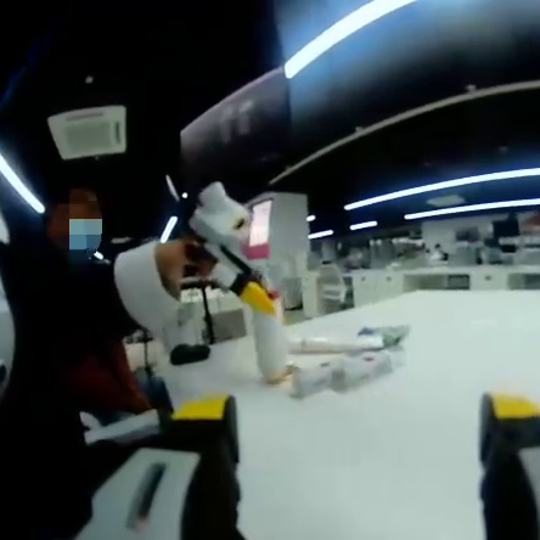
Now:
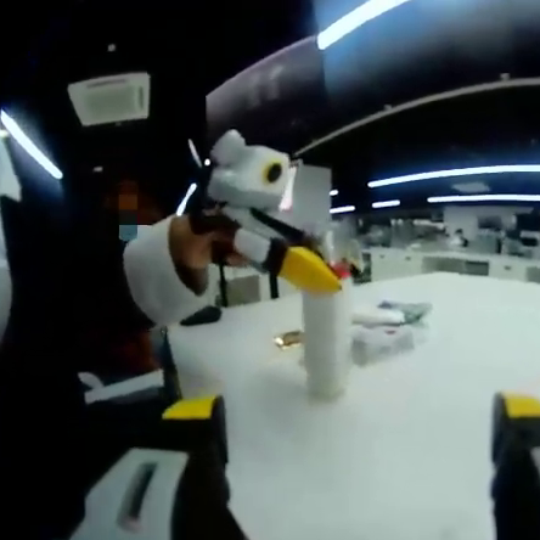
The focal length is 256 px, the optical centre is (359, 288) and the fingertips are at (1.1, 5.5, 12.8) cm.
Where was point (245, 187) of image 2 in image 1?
[221, 231]
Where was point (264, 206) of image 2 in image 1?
[232, 246]
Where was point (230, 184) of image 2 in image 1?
[210, 225]
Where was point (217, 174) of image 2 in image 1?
[199, 214]
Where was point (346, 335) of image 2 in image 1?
[327, 365]
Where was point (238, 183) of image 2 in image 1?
[216, 226]
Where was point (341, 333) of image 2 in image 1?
[323, 363]
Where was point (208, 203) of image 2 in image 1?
[192, 236]
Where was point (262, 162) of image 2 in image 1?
[234, 212]
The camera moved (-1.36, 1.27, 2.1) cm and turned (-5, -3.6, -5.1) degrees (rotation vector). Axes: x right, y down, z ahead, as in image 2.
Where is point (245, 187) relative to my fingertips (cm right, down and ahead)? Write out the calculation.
Same point in image 1: (221, 231)
Lens distortion: too large to triangulate
Depth: about 21.5 cm
Right of the camera: about -11.0 cm
Down from the camera: about -9.8 cm
From the fingertips = (right, down, depth) - fingertips = (-11.0, -9.8, 21.5) - (1.1, 5.5, 12.8) = (-12.1, -15.3, 8.7) cm
Between the fingers? no
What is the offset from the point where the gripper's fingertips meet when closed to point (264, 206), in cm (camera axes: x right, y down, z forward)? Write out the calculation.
Same point in image 1: (232, 246)
Lens distortion: too large to triangulate
Depth: about 24.6 cm
Right of the camera: about -10.0 cm
Down from the camera: about -8.7 cm
From the fingertips = (right, down, depth) - fingertips = (-10.0, -8.7, 24.6) - (1.1, 5.5, 12.8) = (-11.1, -14.2, 11.8) cm
Between the fingers? no
